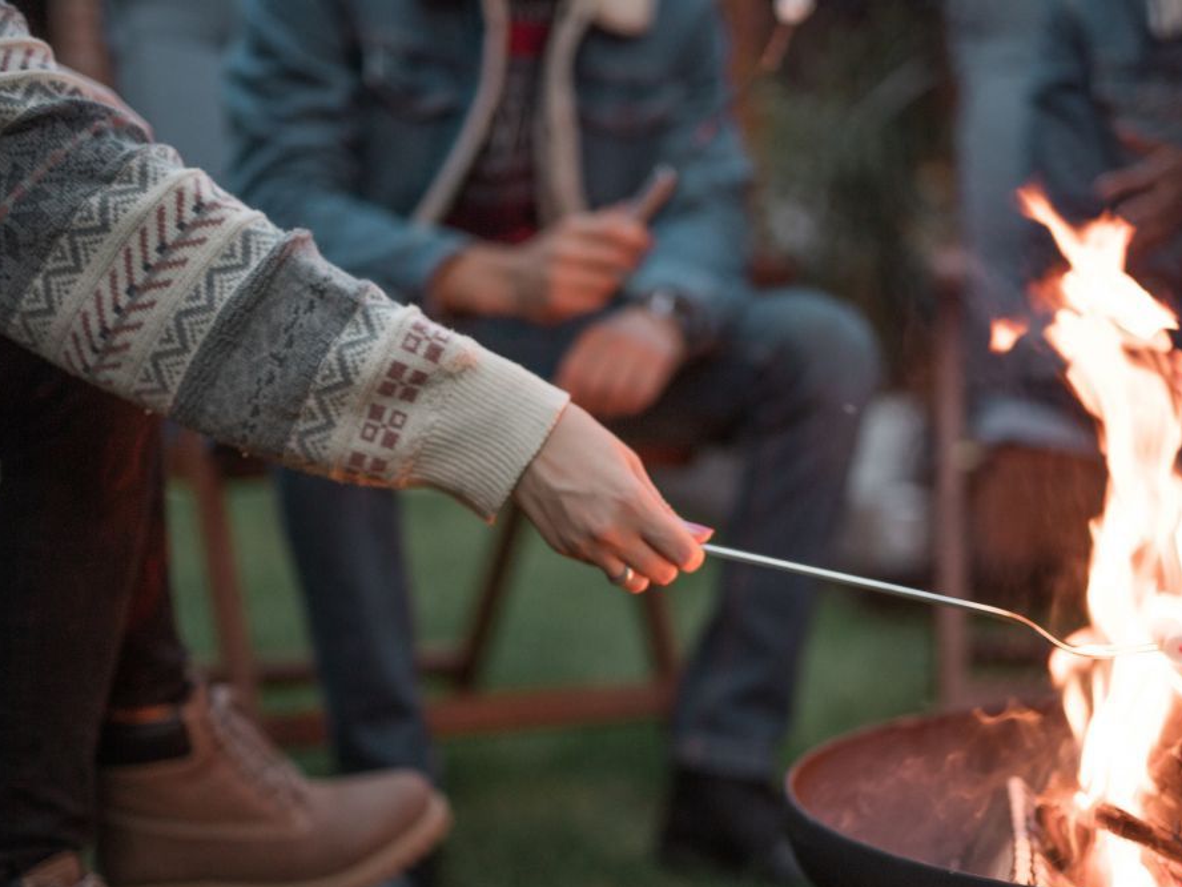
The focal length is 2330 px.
To fit around the dark sneaker seen at <728, 827>, the fingers should spread 0.1 m.
In real life, the knit sweater cuff is about 0.1 m long.
Of the two, the dark sneaker seen at <728, 827> and the metal roasting skewer, the farther is the dark sneaker.
The distance from the knit sweater cuff seen at <486, 429> to the metal roasting skewer seen at <935, 599> is 0.4 m.
The z-distance from the camera to the knit sweater cuff is 1.7 m.
